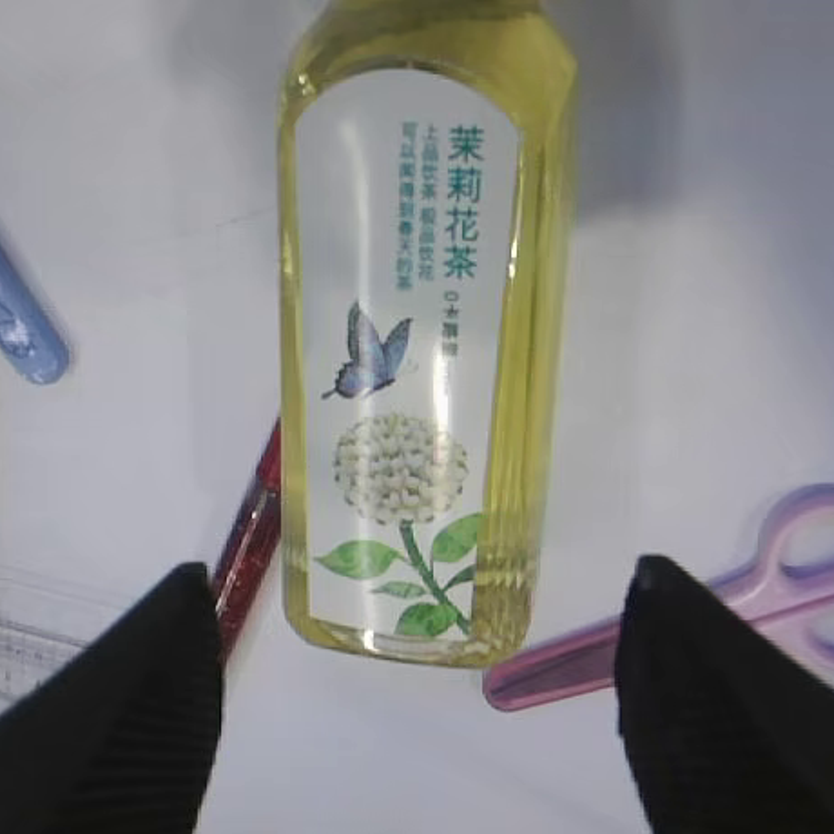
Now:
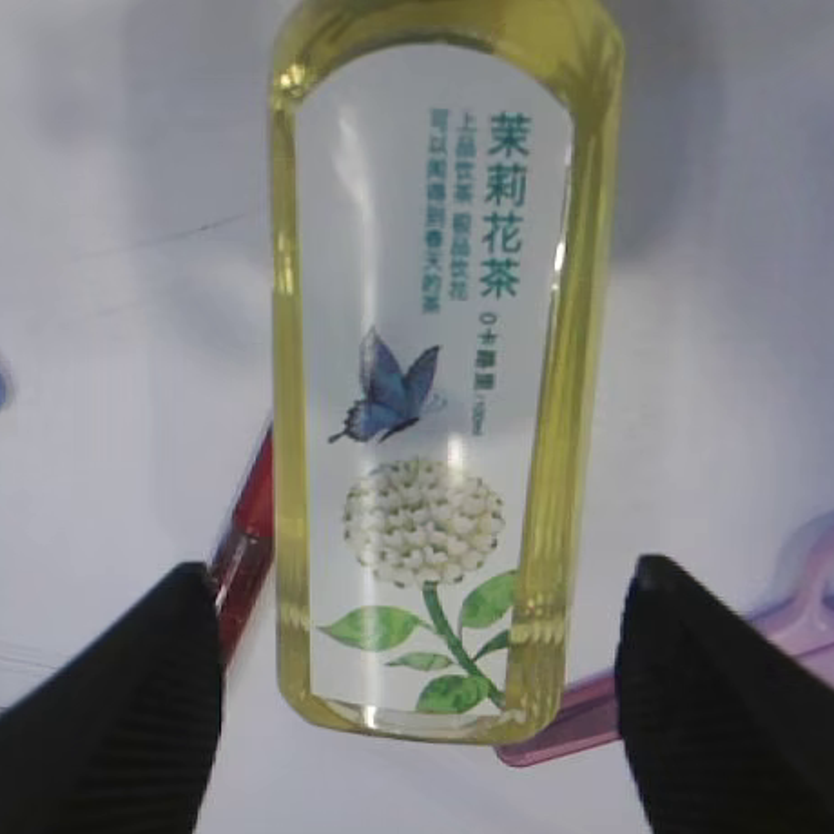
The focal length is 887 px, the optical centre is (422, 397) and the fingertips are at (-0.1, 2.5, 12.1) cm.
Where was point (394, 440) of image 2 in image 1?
[375, 397]
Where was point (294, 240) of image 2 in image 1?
[294, 229]
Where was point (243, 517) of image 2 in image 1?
[265, 474]
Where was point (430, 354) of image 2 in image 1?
[404, 325]
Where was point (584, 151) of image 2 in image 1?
[530, 158]
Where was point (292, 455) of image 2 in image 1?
[293, 410]
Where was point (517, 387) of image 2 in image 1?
[476, 354]
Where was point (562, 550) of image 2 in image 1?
[522, 507]
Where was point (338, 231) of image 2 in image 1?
[328, 221]
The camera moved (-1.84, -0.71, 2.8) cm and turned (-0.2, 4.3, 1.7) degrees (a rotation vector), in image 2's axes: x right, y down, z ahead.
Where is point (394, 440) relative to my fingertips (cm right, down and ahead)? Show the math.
In image 1: (375, 397)
Lens distortion: small
With the camera's turn undone = (375, 397) rotated by (0.2, -4.3, -1.7) degrees = (308, 396)
Shift in x = 308 - 394 = -86 px
Pixels from centre = 308 - 422 = -114 px
Depth = (focal length * move right - pixels from centre * move ahead) / shift = (887 * (-1.84) - (-114) * 2.8) / (-86) = (-1632.08 - (-319.2)) / (-86) = -1312.88 / (-86) = 15.3 cm
Right of the camera = (x - centre x) * depth / focal length = (394 - 422) * 15.3 / 887 = -0.5 cm
Down from the camera = (y - centre y) * depth / focal length = (440 - 397) * 15.3 / 887 = 0.7 cm
Offset = (right, down, depth) - fingertips = (-0.5, 0.7, 15.3) - (-0.1, 2.5, 12.1) = (-0.4, -1.8, 3.2) cm
Between the fingers? no
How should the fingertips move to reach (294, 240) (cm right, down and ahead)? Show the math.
In image 1: (294, 229)
Lens distortion: small
With the camera's turn undone = (294, 229) rotated by (0.2, -4.3, -1.7) degrees = (220, 228)
Shift in x = 220 - 294 = -74 px
Pixels from centre = 220 - 422 = -202 px
Depth = (focal length * move right - pixels from centre * move ahead) / shift = (887 * (-1.84) - (-202) * 2.8) / (-74) = (-1632.08 - (-565.6)) / (-74) = -1066.48 / (-74) = 14.4 cm
Right of the camera = (x - centre x) * depth / focal length = (294 - 422) * 14.4 / 887 = -2.1 cm
Down from the camera = (y - centre y) * depth / focal length = (240 - 397) * 14.4 / 887 = -2.5 cm
Offset = (right, down, depth) - fingertips = (-2.1, -2.5, 14.4) - (-0.1, 2.5, 12.1) = (-2.0, -5.0, 2.3) cm
Between the fingers? no
